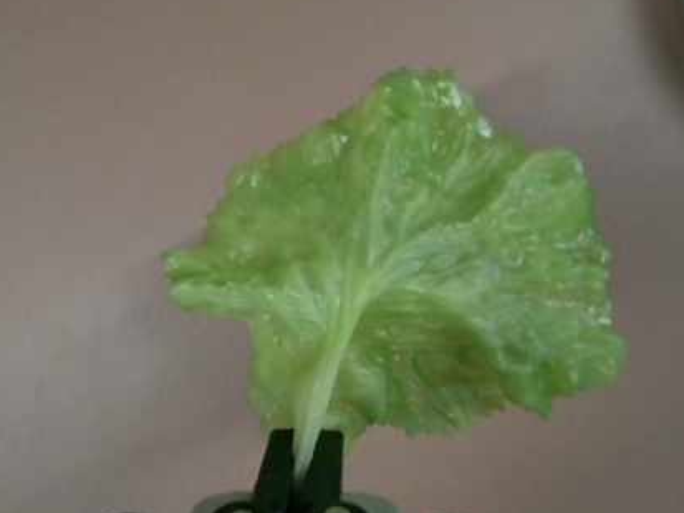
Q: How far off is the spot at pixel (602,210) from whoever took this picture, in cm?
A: 30.8 cm
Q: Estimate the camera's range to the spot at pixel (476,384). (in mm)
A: 166 mm
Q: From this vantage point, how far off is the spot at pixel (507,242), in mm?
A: 164 mm
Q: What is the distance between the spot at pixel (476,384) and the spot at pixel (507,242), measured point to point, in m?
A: 0.038 m
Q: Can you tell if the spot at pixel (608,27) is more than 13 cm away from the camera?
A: yes
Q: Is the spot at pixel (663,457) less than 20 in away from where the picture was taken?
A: yes
